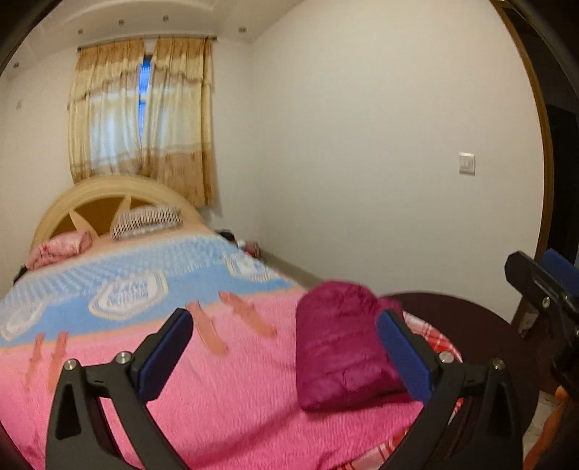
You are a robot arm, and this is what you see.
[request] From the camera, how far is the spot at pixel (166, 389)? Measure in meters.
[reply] About 0.3 m from the camera.
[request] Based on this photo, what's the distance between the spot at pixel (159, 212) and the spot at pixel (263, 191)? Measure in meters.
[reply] Roughly 1.1 m.
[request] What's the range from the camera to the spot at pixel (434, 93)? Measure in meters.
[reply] That's 0.7 m.
